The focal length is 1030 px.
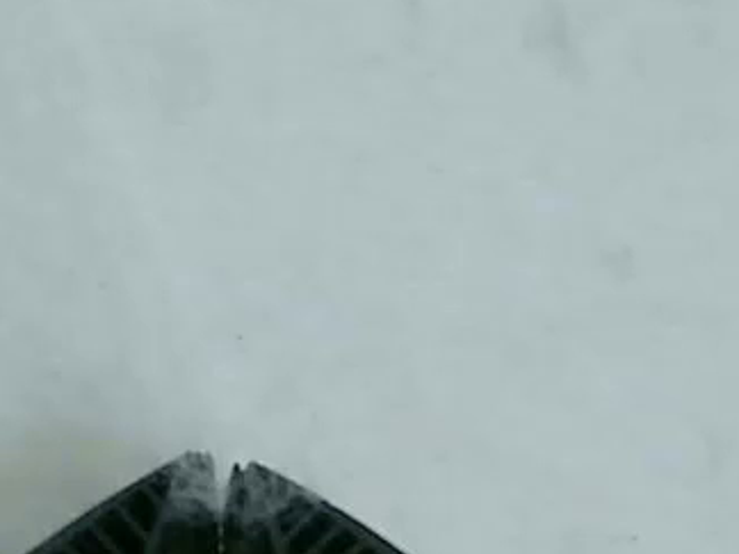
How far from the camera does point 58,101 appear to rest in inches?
6.30

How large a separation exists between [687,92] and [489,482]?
7.4 cm

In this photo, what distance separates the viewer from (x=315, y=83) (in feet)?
0.558

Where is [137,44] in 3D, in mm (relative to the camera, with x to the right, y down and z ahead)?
(-37, -37, 164)

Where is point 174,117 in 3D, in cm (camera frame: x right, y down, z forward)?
(-3.1, -2.5, 16.4)

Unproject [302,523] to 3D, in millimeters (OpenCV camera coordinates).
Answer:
(-8, 29, 120)

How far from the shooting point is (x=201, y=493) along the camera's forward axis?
5.03 inches

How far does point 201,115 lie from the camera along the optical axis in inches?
6.50

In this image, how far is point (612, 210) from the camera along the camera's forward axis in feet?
0.586

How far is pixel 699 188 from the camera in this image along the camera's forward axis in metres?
0.183

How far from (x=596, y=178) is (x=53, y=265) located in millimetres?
90

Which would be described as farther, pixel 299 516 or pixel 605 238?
pixel 605 238

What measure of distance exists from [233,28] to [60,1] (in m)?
0.027

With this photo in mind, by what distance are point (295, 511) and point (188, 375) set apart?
43 millimetres

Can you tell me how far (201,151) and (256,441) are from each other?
4.7cm

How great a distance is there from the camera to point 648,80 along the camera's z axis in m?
0.183

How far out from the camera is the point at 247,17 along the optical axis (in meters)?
0.169

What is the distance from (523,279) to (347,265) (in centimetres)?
2.9

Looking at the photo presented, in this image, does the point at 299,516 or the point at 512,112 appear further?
the point at 512,112

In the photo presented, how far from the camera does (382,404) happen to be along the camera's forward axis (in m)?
0.165

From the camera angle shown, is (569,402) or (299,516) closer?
(299,516)
